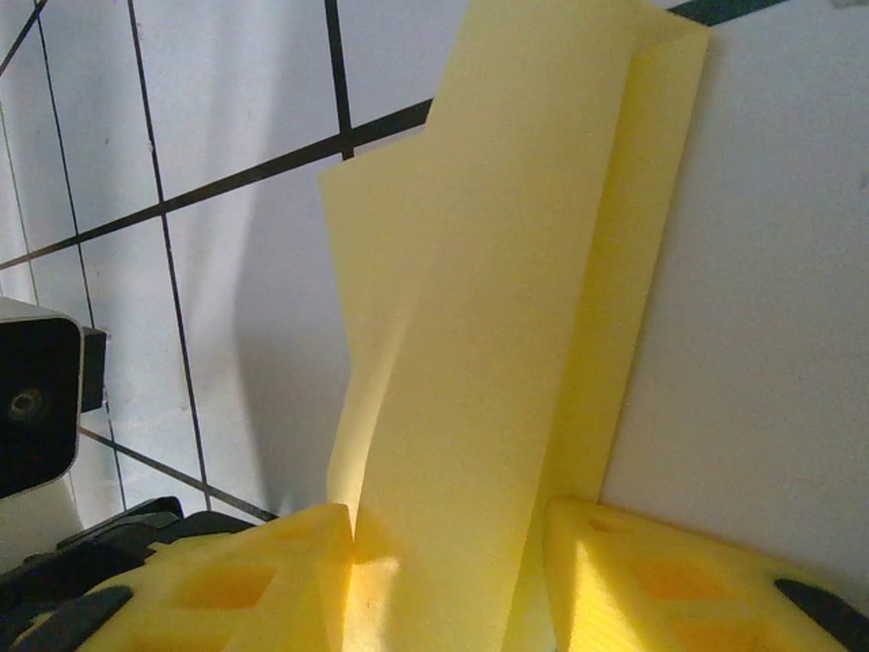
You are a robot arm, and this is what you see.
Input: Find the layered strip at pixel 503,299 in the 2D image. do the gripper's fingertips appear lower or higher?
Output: lower
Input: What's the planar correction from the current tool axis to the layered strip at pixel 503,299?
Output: right 0.3 in; up 1.6 in
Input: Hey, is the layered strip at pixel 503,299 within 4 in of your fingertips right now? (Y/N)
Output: Y
